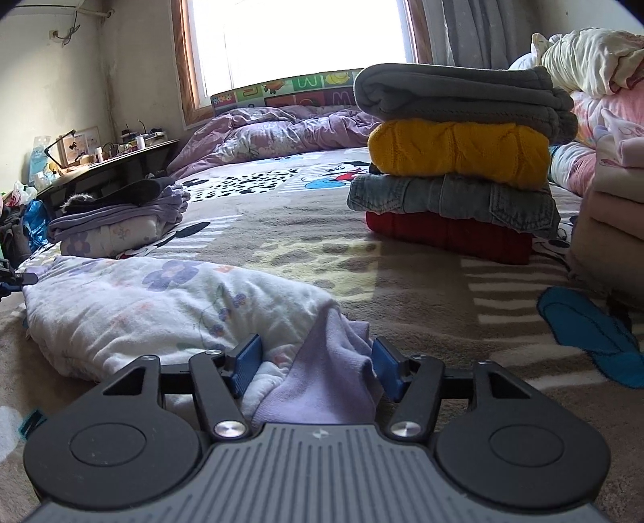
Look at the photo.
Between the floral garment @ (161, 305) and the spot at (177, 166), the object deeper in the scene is the spot at (177, 166).
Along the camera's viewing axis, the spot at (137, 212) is 41.6cm out.
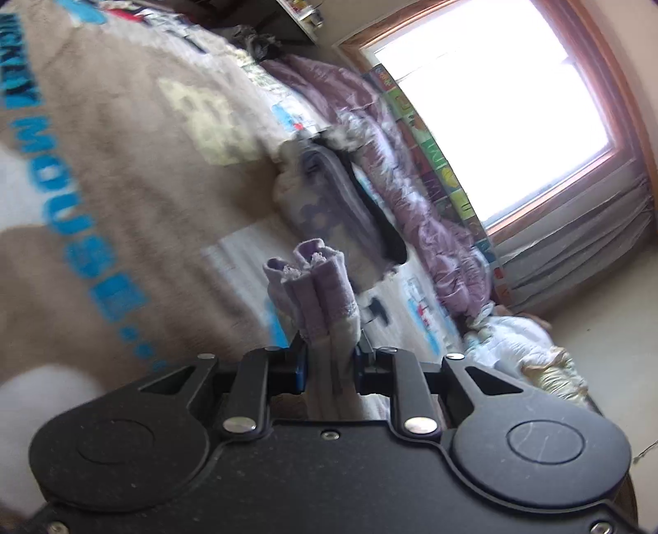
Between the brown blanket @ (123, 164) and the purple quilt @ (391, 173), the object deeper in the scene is the purple quilt.
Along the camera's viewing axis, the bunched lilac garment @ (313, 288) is 12.3cm out.
